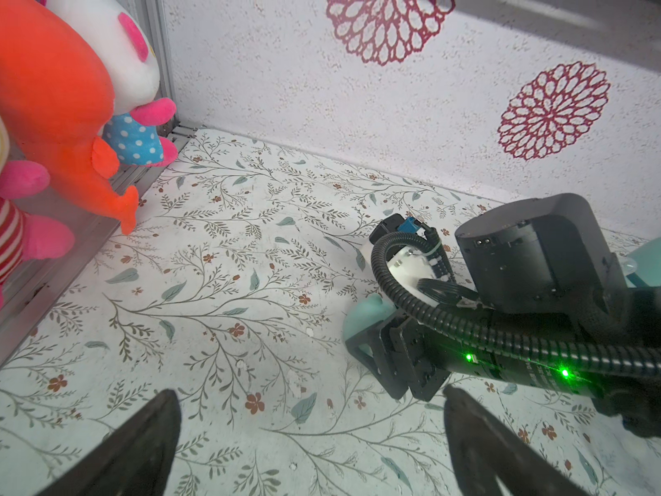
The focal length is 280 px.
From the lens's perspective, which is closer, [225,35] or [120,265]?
[120,265]

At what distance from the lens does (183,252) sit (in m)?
0.360

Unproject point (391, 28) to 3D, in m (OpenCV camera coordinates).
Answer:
(0.098, -0.334, 0.450)

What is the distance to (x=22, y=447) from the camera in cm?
21.5

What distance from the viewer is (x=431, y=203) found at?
21.61 inches

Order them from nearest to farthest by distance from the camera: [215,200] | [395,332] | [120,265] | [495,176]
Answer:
[395,332] < [120,265] < [215,200] < [495,176]

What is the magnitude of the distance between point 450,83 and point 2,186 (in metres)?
0.599

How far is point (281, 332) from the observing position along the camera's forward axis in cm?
32.2

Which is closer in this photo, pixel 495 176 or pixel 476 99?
pixel 476 99

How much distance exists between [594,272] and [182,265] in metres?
0.380

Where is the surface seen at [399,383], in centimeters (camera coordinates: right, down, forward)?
(6.0, 11.3, 25.1)

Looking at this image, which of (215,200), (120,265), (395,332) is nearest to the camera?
(395,332)

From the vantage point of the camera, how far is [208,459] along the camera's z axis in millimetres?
238

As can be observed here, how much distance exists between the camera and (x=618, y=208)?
2.107 feet

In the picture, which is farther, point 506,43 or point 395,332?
point 506,43

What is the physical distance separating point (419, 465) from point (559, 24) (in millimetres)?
597

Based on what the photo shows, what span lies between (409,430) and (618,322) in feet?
0.693

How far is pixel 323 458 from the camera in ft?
0.847

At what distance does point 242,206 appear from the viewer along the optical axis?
1.433ft

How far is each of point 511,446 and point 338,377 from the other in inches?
10.08

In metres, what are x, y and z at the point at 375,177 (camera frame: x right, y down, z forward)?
(0.089, -0.133, 0.565)

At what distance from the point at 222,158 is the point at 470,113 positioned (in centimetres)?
47.1

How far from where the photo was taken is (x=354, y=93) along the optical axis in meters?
0.522
